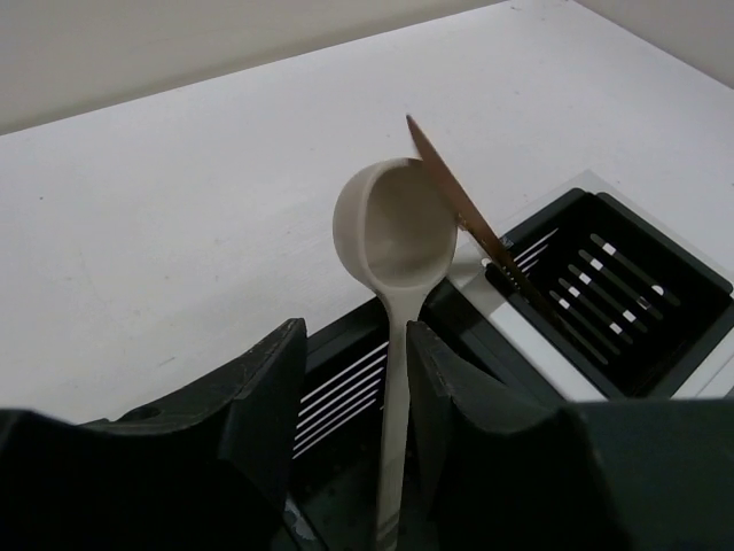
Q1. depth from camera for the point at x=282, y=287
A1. I'd say 12.5 in.

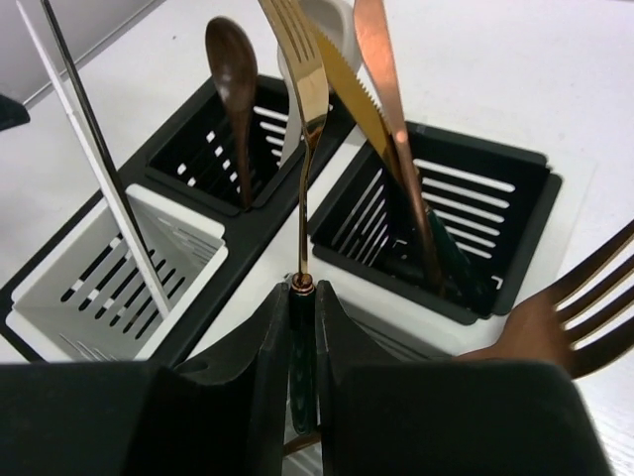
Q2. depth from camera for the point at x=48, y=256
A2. I'd say 7.4 in.

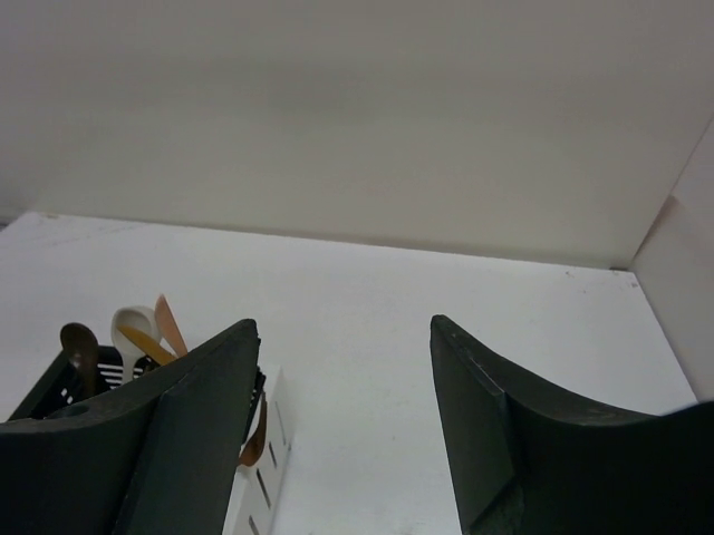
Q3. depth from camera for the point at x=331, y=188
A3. I'd say 27.6 in.

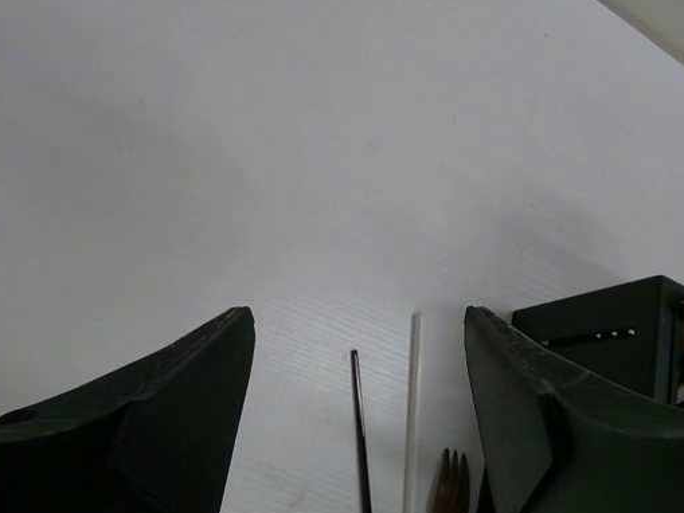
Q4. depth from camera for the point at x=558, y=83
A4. I'd say 18.7 in.

